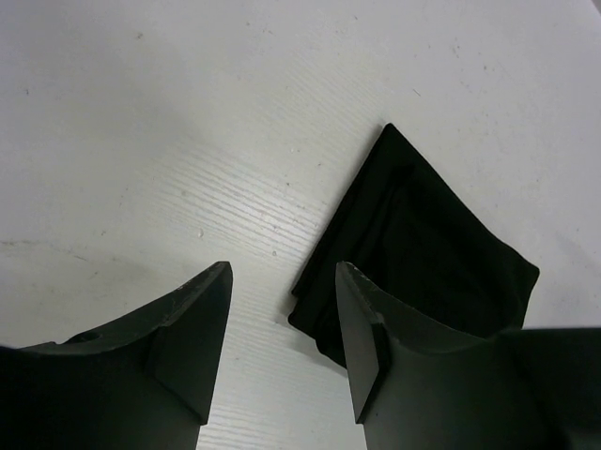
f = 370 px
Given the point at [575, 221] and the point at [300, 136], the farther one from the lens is the point at [575, 221].
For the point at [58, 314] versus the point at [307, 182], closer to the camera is the point at [58, 314].
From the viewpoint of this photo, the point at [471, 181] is 33.0 cm away.
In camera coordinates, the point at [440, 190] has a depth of 29.4 cm.
